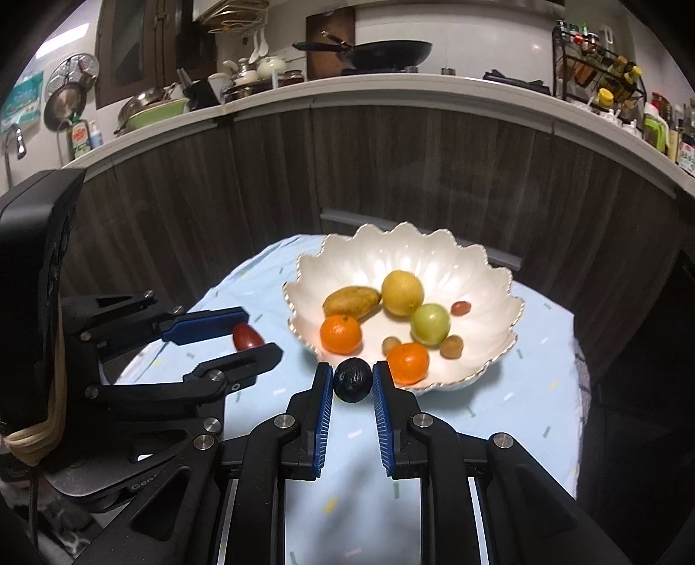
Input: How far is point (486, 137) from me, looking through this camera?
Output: About 431 millimeters.
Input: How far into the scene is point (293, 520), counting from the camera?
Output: About 170 millimeters.
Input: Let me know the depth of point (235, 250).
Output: About 1009 millimeters.
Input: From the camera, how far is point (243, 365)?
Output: About 127 millimeters.
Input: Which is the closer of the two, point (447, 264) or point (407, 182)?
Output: Point (447, 264).
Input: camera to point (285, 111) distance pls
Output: About 619 millimeters.
